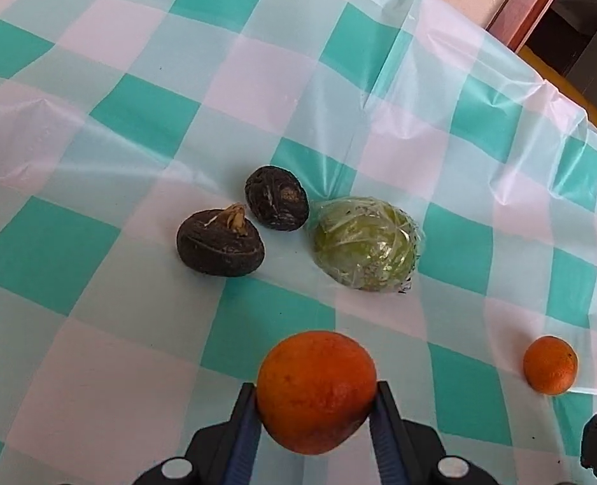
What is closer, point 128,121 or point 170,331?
point 170,331

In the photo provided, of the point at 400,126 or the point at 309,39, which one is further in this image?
the point at 400,126

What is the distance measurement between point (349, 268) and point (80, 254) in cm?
13.7

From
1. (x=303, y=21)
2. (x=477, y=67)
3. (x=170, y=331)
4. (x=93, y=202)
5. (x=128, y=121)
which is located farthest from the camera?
(x=477, y=67)

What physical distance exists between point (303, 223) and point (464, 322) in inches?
4.83

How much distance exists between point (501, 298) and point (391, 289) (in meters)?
0.10

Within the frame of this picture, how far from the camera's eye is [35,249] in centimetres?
15.2

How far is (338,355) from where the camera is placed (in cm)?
10.8

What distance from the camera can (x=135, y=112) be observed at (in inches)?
8.57

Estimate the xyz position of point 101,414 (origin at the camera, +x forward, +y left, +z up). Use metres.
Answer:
(0.114, 0.070, -0.057)

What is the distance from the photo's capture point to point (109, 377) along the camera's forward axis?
126 millimetres

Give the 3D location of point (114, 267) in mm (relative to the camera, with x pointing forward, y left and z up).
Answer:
(164, 83, -9)

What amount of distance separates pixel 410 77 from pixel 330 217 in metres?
0.13

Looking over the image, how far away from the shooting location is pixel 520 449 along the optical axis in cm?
17.3

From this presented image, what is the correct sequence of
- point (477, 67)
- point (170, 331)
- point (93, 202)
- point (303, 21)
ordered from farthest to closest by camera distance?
point (477, 67) → point (303, 21) → point (93, 202) → point (170, 331)

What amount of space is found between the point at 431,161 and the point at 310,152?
0.09 meters

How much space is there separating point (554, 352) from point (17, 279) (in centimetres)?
30.0

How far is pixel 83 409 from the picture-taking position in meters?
0.11

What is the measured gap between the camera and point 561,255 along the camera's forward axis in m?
0.27

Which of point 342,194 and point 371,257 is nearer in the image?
point 371,257

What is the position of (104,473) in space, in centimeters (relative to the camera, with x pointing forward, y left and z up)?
(9.9, 6.4, -7.1)

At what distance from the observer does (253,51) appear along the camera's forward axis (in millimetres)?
246

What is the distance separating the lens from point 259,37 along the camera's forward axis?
0.24m
